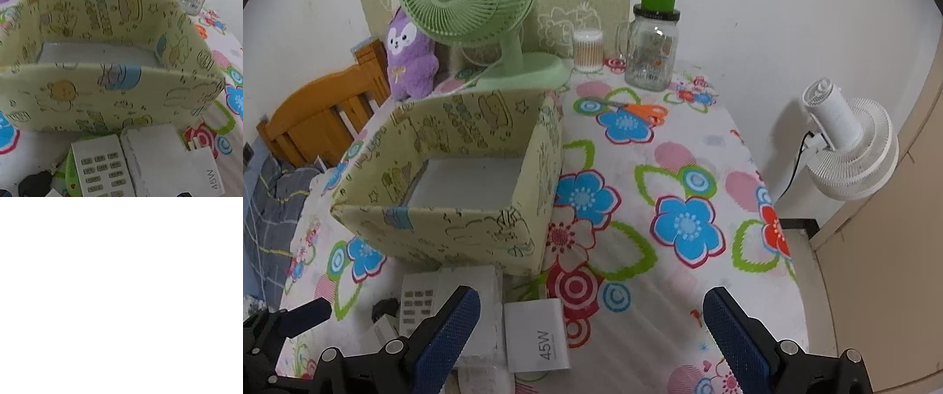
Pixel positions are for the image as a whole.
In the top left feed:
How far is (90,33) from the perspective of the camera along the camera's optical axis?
270 mm

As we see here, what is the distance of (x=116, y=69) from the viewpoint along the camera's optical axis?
127mm

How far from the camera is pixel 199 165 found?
18.1cm

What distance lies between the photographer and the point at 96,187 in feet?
0.48

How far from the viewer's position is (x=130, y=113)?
16.9 centimetres

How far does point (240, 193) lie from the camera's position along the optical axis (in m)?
0.20

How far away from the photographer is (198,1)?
1.311 ft

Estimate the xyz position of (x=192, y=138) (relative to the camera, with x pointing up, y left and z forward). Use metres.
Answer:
(-0.046, -0.089, 0.228)

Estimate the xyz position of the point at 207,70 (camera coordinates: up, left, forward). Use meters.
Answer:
(0.030, -0.082, 0.174)

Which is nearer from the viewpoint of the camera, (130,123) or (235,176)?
(130,123)

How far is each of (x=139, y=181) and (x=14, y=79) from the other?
0.12 meters

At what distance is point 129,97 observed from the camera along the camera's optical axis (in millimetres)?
150

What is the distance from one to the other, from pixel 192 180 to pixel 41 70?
15.0 centimetres

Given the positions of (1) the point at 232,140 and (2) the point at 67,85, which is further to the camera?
(1) the point at 232,140

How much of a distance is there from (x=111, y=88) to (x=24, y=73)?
61 mm

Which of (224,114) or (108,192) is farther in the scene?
(224,114)
